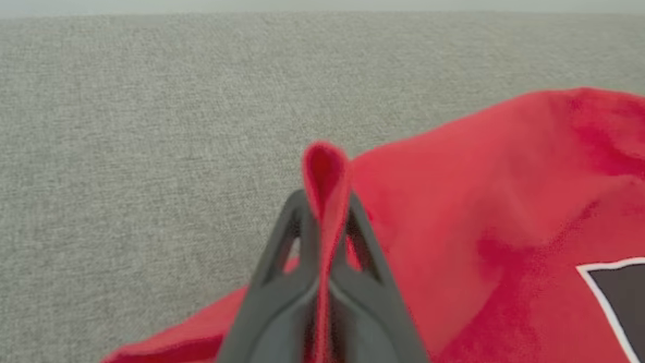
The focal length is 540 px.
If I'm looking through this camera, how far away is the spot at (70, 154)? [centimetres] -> About 17.5 cm from the camera.
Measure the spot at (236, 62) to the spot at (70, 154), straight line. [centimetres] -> Straight line: 8.7 cm.
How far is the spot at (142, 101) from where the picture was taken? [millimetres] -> It's about 201 mm away.
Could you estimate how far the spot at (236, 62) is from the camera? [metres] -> Roughly 0.234 m from the viewpoint.
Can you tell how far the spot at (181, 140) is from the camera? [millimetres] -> It's roughly 189 mm from the lens.
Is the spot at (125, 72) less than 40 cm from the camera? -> Yes.
